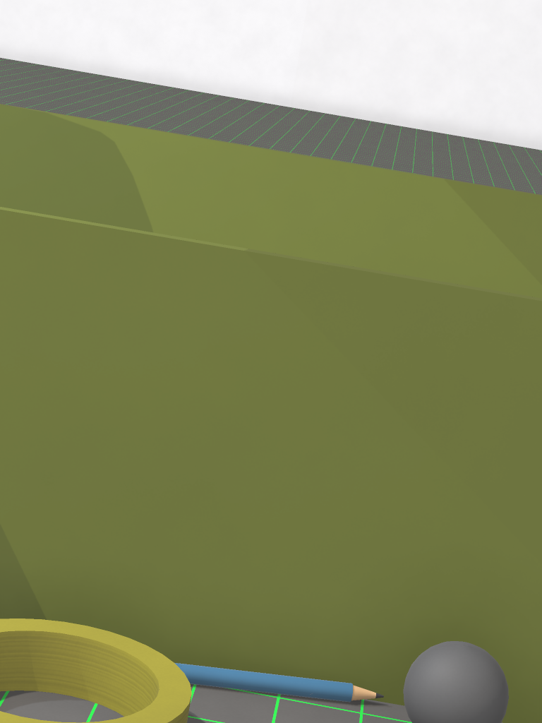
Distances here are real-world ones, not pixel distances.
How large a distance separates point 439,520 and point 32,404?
0.540 feet

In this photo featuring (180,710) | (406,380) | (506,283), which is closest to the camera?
(180,710)

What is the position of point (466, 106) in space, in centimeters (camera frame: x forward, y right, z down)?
(368.1, 41.3, -54.1)

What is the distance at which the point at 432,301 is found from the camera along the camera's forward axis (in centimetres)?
65.8

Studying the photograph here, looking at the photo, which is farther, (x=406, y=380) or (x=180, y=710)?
(x=406, y=380)

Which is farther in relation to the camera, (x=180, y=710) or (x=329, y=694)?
(x=329, y=694)

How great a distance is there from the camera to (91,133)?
104.5 centimetres

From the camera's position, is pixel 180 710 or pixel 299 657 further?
pixel 299 657

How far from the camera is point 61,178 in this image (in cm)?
105.1

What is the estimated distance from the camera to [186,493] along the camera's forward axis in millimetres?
679

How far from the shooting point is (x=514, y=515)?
67.4 cm

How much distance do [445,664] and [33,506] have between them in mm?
172

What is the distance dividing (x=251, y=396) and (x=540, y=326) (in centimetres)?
11.3

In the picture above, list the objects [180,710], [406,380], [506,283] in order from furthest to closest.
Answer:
[506,283] > [406,380] > [180,710]

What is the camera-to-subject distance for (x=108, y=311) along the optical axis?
0.665m

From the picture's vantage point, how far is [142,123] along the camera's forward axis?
2835mm

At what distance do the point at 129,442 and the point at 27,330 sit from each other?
0.193 ft

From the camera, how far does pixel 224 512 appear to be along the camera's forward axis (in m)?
0.680

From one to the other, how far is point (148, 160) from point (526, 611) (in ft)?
1.507

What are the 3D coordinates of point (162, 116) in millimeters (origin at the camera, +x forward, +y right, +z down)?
(3014, -188, -424)

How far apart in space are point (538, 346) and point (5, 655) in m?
0.231

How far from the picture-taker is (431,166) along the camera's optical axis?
2919mm

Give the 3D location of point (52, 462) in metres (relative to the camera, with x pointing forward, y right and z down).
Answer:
(0.679, -0.085, 0.040)
